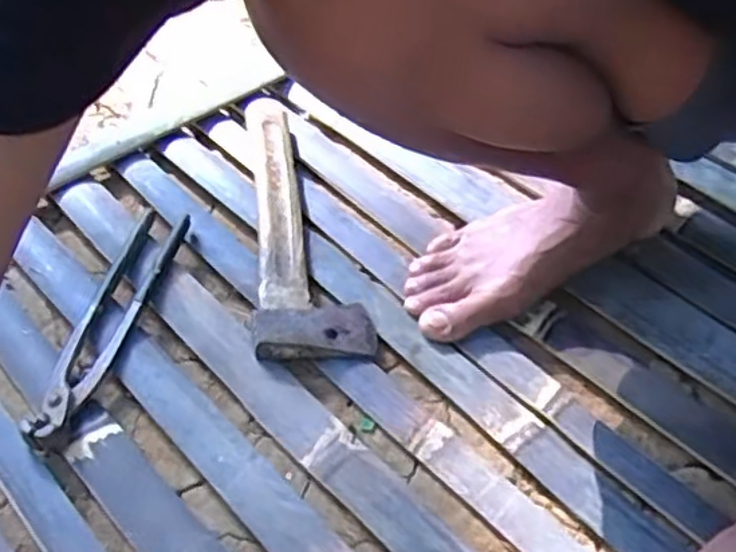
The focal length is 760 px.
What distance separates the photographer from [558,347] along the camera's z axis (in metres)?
0.572

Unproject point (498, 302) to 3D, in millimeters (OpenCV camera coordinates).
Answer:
(95, 19, 566)

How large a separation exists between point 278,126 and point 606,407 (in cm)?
36.5

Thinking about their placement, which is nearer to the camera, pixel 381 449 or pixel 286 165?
pixel 381 449

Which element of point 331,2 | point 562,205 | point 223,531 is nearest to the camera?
point 331,2

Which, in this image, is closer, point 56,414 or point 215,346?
point 56,414

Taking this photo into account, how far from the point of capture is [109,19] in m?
0.254

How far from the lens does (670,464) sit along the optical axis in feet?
1.712

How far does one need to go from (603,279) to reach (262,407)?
0.927ft

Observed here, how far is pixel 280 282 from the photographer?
0.572 meters

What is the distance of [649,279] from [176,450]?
0.377 meters

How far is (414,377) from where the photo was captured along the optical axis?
1.828ft

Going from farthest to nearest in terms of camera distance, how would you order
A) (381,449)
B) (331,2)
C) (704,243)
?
(704,243) → (381,449) → (331,2)

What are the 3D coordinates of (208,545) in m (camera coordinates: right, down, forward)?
(-0.097, 0.164, 0.459)

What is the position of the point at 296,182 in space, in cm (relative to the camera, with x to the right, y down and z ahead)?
(-6.1, -8.0, 65.0)

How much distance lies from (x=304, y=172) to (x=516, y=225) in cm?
20.5

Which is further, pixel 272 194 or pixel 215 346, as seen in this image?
pixel 272 194

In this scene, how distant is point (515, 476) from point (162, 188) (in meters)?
0.383

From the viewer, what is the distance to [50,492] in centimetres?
47.5

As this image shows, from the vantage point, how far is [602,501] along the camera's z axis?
0.489m

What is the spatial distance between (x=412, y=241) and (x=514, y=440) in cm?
20.4

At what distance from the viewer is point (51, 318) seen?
579 millimetres

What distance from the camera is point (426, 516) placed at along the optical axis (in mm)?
475
